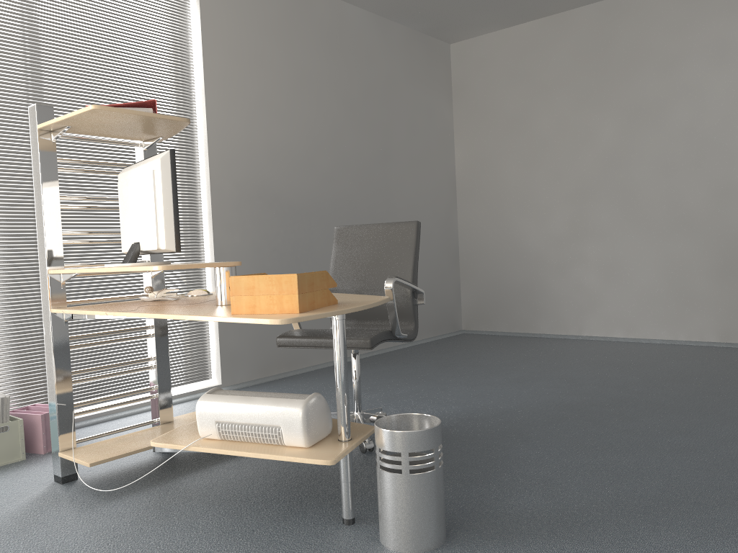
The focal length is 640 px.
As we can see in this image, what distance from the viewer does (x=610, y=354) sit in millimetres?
5013

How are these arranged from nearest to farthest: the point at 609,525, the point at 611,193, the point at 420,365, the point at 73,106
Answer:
the point at 609,525, the point at 73,106, the point at 420,365, the point at 611,193

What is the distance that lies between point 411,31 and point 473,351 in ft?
10.1

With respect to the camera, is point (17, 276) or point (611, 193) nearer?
point (17, 276)

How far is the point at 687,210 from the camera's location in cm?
525

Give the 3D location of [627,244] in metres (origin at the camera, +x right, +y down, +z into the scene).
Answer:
(2.25, -0.28, 5.58)

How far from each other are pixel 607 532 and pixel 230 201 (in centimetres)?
323

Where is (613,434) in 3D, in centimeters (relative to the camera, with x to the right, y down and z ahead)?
(113, 73, 296)

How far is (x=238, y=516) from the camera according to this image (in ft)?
7.32

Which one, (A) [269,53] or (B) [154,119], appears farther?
(A) [269,53]

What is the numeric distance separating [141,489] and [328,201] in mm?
3033

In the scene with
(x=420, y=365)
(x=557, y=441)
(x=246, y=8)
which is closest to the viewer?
(x=557, y=441)

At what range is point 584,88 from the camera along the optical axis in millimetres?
5729

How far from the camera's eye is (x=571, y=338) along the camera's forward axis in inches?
233

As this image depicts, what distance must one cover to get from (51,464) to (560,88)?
5.07 m

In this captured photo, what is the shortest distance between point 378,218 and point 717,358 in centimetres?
287

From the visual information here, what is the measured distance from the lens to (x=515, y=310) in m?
6.30

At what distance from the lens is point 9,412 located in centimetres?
298

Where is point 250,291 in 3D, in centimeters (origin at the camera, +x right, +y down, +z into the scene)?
(-35, 4, 191)

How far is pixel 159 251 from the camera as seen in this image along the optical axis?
2.41m

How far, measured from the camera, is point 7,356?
3.35m

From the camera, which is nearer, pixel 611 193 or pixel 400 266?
pixel 400 266

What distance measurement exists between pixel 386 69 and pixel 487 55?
1.20m
